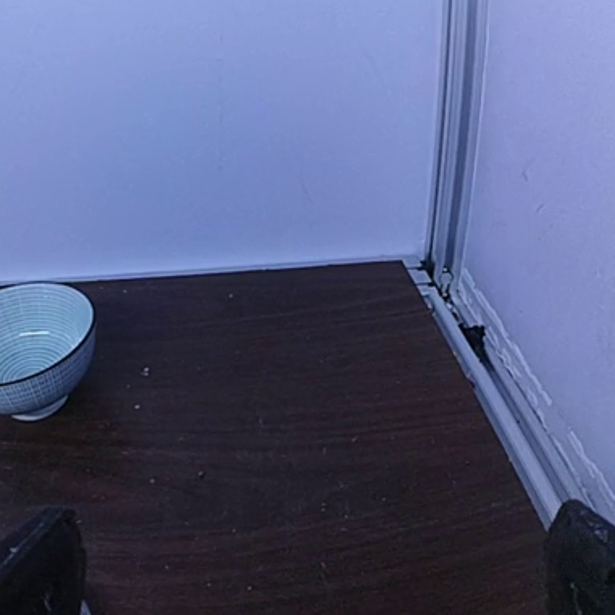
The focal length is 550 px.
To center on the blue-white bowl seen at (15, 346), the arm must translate left.
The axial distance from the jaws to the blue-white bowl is 22.3 centimeters.
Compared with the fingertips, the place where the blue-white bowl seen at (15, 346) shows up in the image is higher.
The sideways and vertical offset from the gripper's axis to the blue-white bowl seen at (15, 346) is 20.3 centimeters to the left and 11.0 centimeters down.
